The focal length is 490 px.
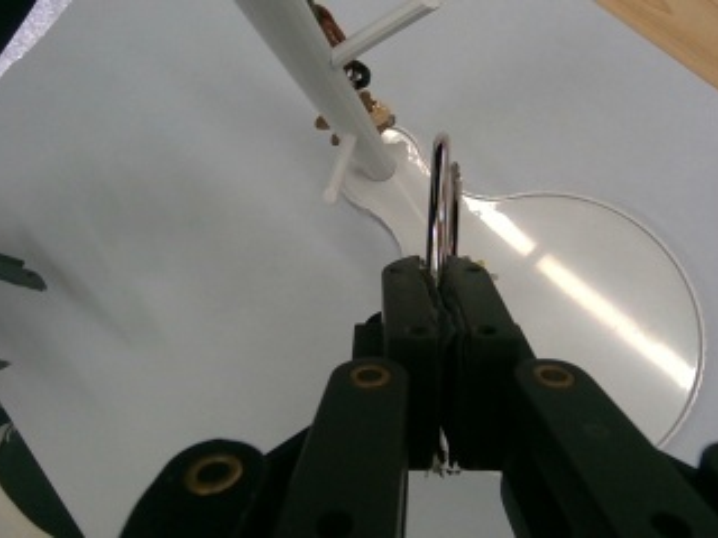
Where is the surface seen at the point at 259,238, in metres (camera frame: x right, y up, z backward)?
(-0.069, 0.021, -0.347)

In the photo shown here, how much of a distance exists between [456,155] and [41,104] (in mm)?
349

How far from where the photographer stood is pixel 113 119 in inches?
15.63

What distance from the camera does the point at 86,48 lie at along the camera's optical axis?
414mm

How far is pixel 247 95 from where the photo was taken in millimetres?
366

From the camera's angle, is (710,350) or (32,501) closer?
(710,350)

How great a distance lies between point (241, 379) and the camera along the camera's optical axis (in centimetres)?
33.6

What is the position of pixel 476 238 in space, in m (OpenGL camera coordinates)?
(0.073, 0.019, -0.298)

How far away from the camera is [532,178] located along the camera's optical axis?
0.300m

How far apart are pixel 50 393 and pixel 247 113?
10.11 inches

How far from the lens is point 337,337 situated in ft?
1.052

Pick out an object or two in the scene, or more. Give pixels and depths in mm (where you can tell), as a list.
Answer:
- thin metal ring [438,196]
- pole [315,86]: 205 mm

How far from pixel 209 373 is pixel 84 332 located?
0.364ft

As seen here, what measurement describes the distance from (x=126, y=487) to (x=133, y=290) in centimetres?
13.9

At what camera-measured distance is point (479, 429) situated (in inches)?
3.13

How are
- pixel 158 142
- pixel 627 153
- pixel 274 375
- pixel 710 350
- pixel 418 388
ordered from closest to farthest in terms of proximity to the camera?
1. pixel 418 388
2. pixel 710 350
3. pixel 627 153
4. pixel 274 375
5. pixel 158 142

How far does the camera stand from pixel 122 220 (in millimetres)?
381

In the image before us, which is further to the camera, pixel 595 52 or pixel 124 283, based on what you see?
pixel 124 283
